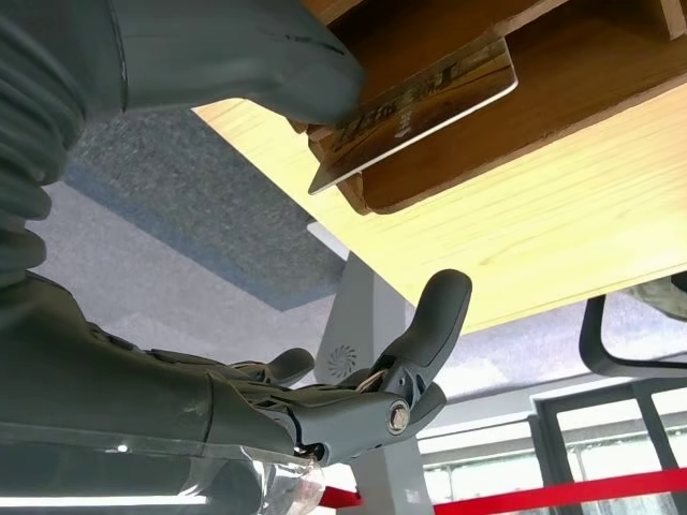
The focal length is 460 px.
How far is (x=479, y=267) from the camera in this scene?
0.46 metres

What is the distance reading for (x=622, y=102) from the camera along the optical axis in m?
0.12

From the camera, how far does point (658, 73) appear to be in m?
0.12

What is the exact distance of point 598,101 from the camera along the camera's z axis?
0.12m

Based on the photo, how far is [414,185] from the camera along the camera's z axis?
14.6 centimetres

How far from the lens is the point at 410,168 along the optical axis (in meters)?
0.15

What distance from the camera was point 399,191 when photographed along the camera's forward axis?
0.488ft

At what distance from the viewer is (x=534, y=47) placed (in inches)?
5.71
